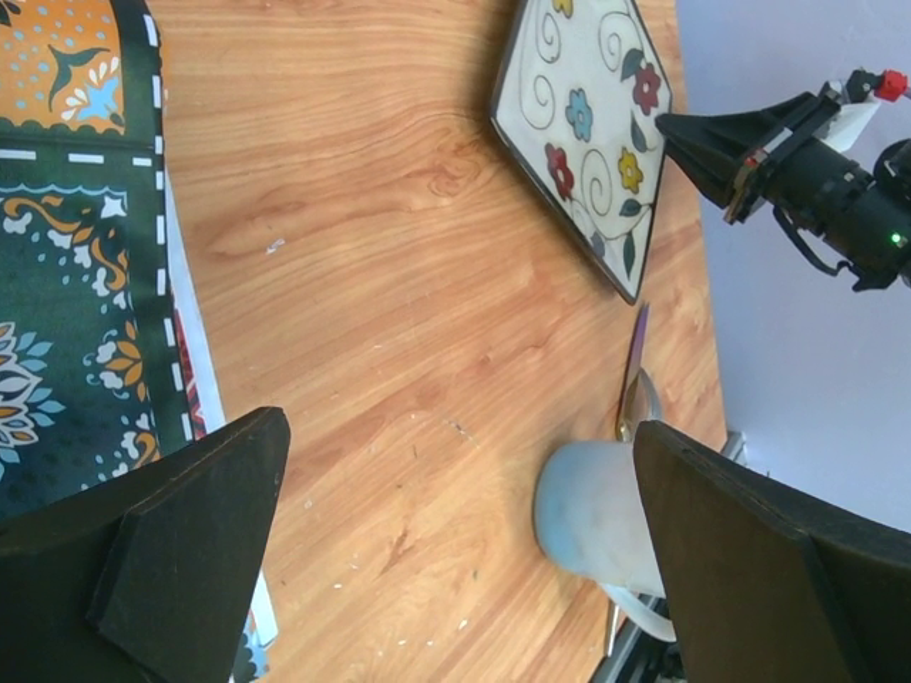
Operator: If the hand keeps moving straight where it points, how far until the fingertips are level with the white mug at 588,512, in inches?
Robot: The gripper's remaining advance to be level with the white mug at 588,512 is 2.9 inches.
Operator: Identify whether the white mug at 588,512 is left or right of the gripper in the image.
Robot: To center on the white mug at 588,512, the arm must translate right.
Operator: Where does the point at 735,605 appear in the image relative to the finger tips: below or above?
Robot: In the image, the point at 735,605 is below the finger tips.
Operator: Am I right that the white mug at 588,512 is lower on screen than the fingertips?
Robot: Yes.
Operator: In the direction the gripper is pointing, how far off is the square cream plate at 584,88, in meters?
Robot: The gripper's remaining advance to be level with the square cream plate at 584,88 is 0.322 meters.
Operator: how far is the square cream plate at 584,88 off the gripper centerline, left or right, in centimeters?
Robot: Lining my fingers up with the square cream plate at 584,88 takes a sideways move of 8.0 centimeters to the right.
